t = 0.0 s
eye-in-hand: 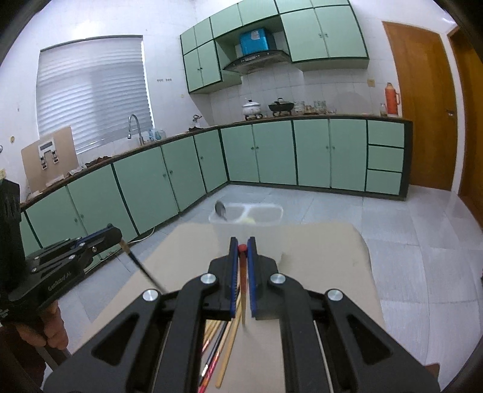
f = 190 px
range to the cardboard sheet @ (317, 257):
0.4 metres.
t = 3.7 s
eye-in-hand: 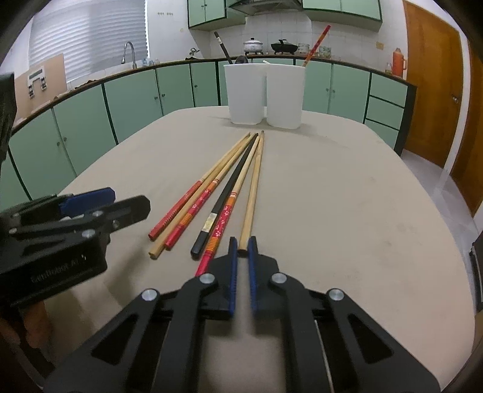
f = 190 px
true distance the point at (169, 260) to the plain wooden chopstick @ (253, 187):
0.1 metres.
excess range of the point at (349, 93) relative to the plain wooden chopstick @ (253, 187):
1.1 metres.
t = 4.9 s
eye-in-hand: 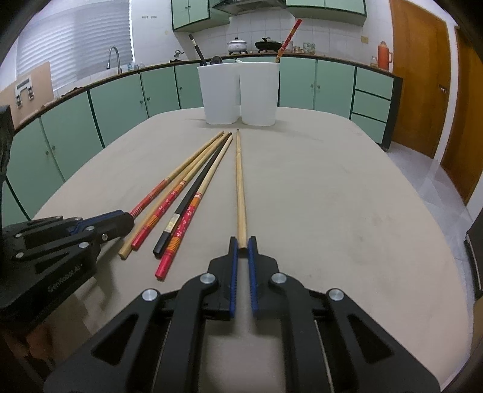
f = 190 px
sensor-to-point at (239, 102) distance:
0.3 metres.
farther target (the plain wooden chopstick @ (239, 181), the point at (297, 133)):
The point at (297, 133).
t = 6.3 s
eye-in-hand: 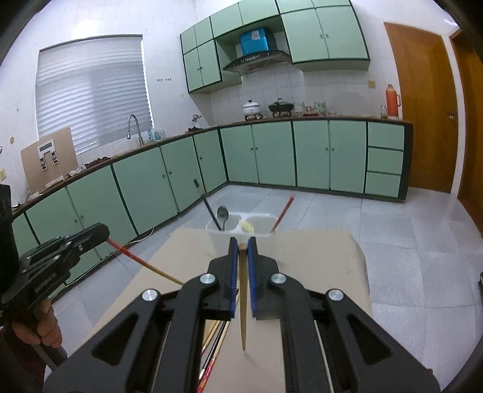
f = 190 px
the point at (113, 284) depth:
1.0 metres.
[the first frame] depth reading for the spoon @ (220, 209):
0.4 metres.
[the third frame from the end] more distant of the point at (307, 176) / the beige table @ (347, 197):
The point at (307, 176).
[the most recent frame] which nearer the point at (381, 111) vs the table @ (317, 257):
The table @ (317, 257).
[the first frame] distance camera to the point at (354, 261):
0.3 metres.
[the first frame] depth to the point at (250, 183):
2.3 metres.
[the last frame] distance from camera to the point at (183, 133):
1.8 metres.
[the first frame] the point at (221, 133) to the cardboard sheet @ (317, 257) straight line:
2.1 metres.
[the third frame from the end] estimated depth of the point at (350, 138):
0.3 metres.
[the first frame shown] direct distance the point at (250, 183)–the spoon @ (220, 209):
1.9 metres.
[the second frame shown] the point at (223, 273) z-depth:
0.1 metres.
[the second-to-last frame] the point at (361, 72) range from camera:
1.1 metres.
